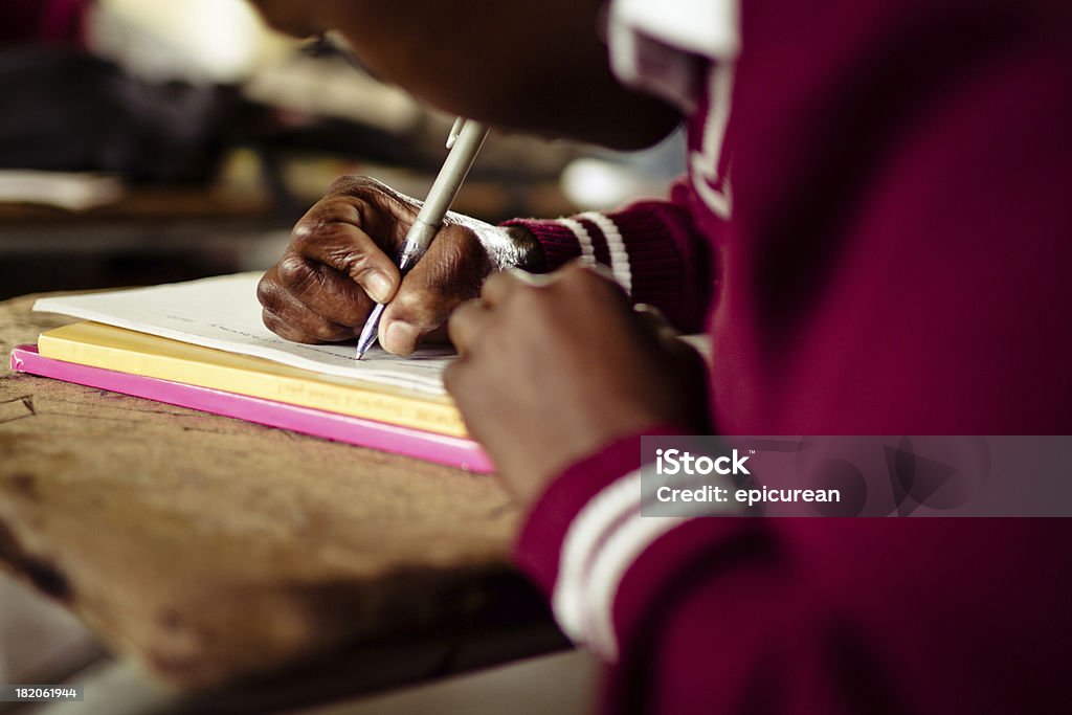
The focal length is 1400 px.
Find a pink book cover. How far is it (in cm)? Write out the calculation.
Location: (265, 412)
Endpoints: (10, 358), (490, 461)
Span in the image = √((490 − 10)² + (461 − 358)²) = 491 px
Actual span ≈ 19.2 cm
Distance from the camera = focal length × actual span ÷ span in the image = 1400 × 19.2 ÷ 491 = 54.7 cm
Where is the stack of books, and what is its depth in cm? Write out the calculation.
Location: (252, 370)
Endpoints: (37, 309), (490, 463)
Span in the image = √((490 − 37)² + (463 − 309)²) = 478 px
Actual span ≈ 19.6 cm
Distance from the camera = focal length × actual span ÷ span in the image = 1400 × 19.6 ÷ 478 = 57.4 cm
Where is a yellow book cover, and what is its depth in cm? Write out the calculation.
Location: (247, 376)
Endpoints: (41, 334), (459, 418)
Span in the image = √((459 − 41)² + (418 − 334)²) = 426 px
Actual span ≈ 17.0 cm
Distance from the camera = focal length × actual span ÷ span in the image = 1400 × 17.0 ÷ 426 = 55.9 cm
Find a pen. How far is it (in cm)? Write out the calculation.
Location: (432, 211)
Endpoints: (357, 357), (477, 124)
Span in the image = √((477 − 357)² + (357 − 124)²) = 262 px
Actual span ≈ 11.7 cm
Distance from the camera = focal length × actual span ÷ span in the image = 1400 × 11.7 ÷ 262 = 62.5 cm
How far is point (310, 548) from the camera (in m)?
0.446
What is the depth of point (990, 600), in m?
0.411
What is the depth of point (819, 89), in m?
0.435
